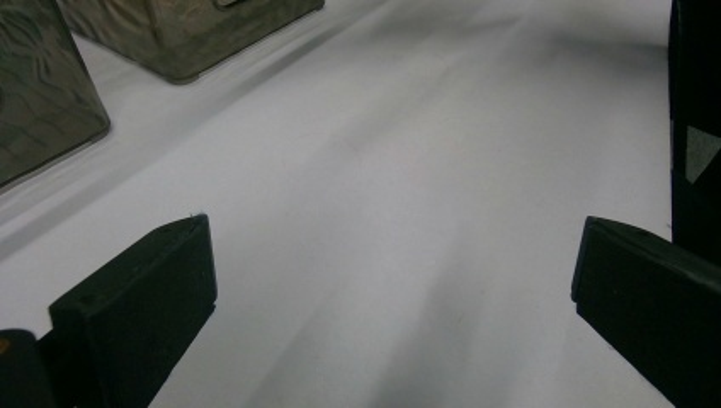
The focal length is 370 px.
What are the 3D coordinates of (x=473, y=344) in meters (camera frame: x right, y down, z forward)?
(0.043, 0.054, 0.141)

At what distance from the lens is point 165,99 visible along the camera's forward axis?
0.202 meters

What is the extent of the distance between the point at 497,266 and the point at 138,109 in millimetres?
197

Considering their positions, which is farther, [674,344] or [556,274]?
[556,274]

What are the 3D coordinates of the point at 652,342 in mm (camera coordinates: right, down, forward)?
(53, 25, 66)

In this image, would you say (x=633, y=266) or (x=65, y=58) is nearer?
(x=633, y=266)

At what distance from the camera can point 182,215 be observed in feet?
0.517

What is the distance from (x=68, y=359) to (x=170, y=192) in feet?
0.407

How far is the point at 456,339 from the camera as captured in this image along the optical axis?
0.463 ft

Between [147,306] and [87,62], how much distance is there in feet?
0.714

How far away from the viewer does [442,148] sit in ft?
0.677

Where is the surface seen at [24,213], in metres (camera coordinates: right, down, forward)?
(-0.137, 0.004, 0.149)

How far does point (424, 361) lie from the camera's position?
0.135 m

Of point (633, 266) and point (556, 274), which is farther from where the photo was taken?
point (556, 274)

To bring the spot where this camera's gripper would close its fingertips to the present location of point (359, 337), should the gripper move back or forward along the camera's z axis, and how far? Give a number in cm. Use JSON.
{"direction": "forward", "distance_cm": 2.3}

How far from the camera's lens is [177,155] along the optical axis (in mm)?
179

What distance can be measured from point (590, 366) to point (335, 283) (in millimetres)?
104

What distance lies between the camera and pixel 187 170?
6.84 inches

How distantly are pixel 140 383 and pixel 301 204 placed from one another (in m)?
0.113

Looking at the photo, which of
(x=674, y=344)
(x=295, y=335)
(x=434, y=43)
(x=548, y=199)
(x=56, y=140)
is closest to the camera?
(x=674, y=344)

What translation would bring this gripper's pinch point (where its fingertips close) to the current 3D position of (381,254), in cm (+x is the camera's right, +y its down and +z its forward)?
(0.0, 1.4, 4.6)

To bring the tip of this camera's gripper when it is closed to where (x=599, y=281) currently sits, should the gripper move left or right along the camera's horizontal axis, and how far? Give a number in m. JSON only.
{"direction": "right", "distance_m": 0.039}

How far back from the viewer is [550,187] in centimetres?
19.9

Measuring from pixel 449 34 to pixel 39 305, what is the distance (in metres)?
0.298

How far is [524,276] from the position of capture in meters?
0.163

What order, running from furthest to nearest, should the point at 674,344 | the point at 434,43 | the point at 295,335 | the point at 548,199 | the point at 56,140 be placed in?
the point at 434,43 > the point at 548,199 > the point at 56,140 > the point at 295,335 > the point at 674,344

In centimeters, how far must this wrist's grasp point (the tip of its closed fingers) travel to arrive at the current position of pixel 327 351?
5.4
